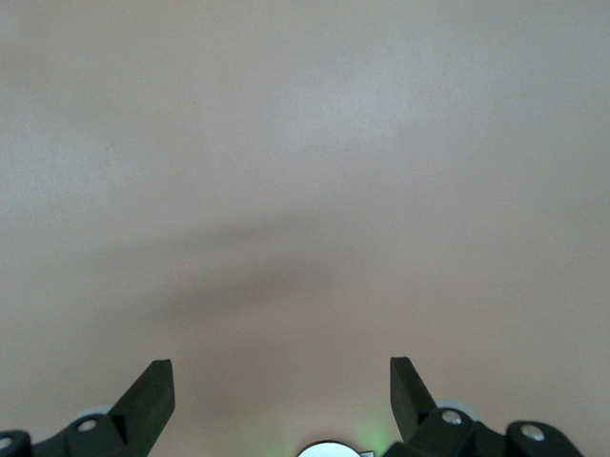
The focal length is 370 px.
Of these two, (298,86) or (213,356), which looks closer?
(298,86)

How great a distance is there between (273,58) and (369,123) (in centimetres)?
18.7

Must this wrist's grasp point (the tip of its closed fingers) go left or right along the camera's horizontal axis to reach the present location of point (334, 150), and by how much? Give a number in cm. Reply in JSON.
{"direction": "right", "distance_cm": 5.5}

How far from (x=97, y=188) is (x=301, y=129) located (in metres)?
0.367

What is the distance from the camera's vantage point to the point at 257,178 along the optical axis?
62.6 centimetres

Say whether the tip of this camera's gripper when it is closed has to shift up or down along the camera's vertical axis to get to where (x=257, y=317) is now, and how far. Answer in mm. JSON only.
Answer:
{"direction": "down", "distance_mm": 100}

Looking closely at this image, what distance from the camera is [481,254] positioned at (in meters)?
0.642

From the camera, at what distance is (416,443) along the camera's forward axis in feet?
0.288

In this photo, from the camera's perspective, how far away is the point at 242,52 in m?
0.589

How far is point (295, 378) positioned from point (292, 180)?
1.214 feet

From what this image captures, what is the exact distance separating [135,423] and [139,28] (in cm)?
64.5

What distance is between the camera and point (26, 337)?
0.685m

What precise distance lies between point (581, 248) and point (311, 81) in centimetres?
54.6

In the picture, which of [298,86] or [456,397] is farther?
[456,397]

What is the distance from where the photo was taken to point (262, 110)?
0.605m

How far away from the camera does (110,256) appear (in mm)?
656

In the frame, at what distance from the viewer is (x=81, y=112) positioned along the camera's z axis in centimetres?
61.2

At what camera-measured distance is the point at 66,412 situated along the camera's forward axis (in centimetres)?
71.0

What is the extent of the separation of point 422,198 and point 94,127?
1.860 ft

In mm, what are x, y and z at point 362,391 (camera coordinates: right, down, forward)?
(105, 306, 695)

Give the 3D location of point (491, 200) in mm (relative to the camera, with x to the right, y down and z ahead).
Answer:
(313, -50, 624)

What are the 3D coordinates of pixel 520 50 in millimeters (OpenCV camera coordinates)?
(340, -285, 581)

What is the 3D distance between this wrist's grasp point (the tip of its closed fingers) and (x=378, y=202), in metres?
0.496

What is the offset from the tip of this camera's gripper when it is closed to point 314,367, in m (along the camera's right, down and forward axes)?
(0.023, 0.197, 0.524)

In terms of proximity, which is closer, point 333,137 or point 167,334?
point 333,137
